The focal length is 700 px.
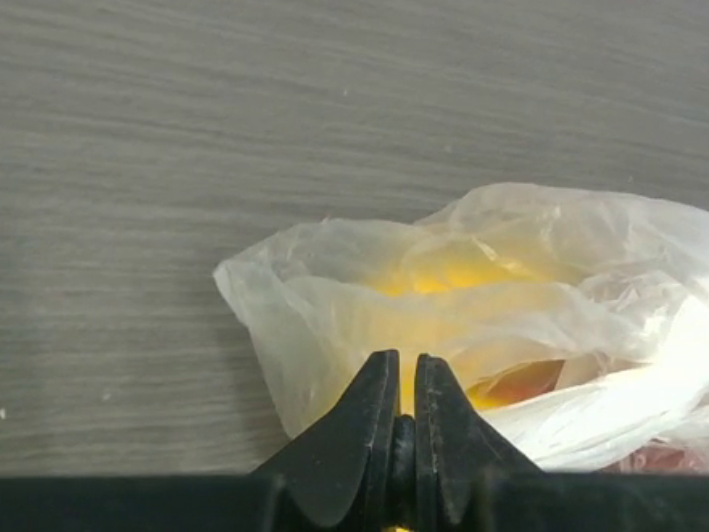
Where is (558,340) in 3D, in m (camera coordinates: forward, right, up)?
(0.186, 0.056, -0.021)

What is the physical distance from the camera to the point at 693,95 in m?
0.564

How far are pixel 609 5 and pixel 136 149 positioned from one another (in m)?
0.417

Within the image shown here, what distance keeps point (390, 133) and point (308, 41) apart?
71 millimetres

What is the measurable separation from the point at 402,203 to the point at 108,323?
168 millimetres

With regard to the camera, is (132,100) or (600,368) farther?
(132,100)

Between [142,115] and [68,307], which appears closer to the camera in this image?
[68,307]

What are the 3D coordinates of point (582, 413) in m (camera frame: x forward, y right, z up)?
(0.173, 0.059, -0.038)

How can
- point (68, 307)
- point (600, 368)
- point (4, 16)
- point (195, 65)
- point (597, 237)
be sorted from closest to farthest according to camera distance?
point (600, 368)
point (597, 237)
point (68, 307)
point (4, 16)
point (195, 65)

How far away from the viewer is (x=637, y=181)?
0.487 meters

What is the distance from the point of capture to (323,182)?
14.69 inches

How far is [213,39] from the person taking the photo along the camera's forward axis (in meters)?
0.381

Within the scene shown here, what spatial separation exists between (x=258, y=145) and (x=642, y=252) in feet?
0.707

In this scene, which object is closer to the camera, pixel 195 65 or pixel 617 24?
pixel 195 65

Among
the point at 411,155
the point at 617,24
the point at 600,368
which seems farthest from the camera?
the point at 617,24

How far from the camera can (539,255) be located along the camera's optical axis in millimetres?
223

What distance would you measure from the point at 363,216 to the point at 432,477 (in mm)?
296

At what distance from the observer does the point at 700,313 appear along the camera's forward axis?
19.7 cm

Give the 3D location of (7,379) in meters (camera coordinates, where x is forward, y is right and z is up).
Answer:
(0.275, -0.132, -0.044)

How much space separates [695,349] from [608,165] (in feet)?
1.034

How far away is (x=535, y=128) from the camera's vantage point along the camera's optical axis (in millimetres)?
463

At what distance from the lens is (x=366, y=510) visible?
0.275ft

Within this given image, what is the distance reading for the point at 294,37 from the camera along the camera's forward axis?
405 mm
